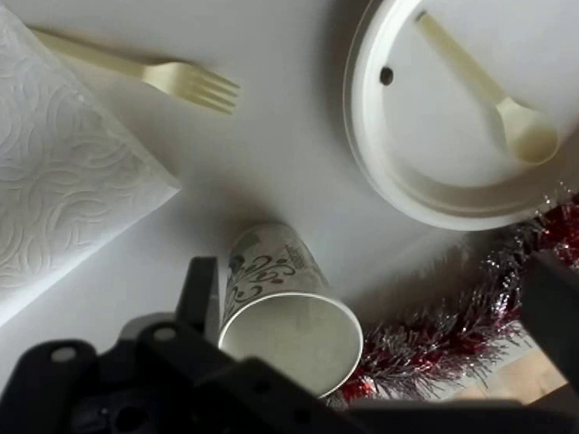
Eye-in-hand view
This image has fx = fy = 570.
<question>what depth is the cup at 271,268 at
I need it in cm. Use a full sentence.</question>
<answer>Along the camera's viewing axis, the cup at 271,268 is 34.8 cm out.</answer>
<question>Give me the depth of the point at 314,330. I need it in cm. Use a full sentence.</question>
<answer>The depth of the point at 314,330 is 38.7 cm.</answer>
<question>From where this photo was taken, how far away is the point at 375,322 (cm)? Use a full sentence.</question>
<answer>The range from the camera to the point at 375,322 is 48.7 cm.</answer>
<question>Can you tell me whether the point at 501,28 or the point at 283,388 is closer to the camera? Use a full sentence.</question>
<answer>For the point at 501,28 versus the point at 283,388, closer to the camera is the point at 283,388.</answer>
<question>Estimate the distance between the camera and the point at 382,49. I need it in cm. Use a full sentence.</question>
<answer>The point at 382,49 is at a depth of 37.8 cm.</answer>
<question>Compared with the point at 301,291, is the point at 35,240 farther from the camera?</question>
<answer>yes</answer>
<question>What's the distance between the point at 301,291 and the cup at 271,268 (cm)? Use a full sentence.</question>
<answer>The point at 301,291 and the cup at 271,268 sit about 3.7 cm from each other.</answer>
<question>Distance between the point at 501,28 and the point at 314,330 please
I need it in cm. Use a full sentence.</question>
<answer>The distance from the point at 501,28 to the point at 314,330 is 24.2 cm.</answer>
